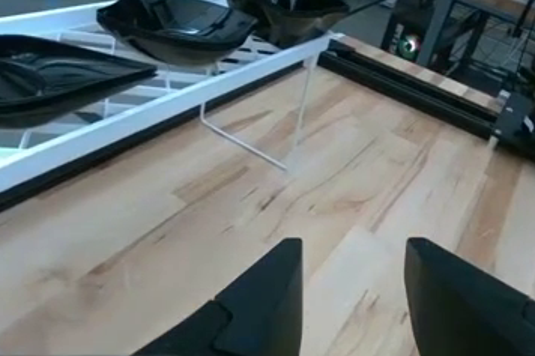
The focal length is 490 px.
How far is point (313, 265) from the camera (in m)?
0.42
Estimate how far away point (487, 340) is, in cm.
6.8
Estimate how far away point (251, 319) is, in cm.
6.8
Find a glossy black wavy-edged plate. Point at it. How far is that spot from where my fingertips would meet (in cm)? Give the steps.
Where the fingertips would meet: at (357, 264), depth: about 11.0 cm
Glossy black wavy-edged plate: at (184, 30), depth: about 34.2 cm
Forward = object depth - fingertip depth = 34.2 - 11.0 = 23.2 cm
Right of the fingertips: about -10.1 cm
Down from the fingertips: about -12.4 cm
Distance = sqrt(forward^2 + right^2 + down^2) = sqrt(23.2^2 + (-10.1)^2 + (-12.4)^2) = 28.2 cm
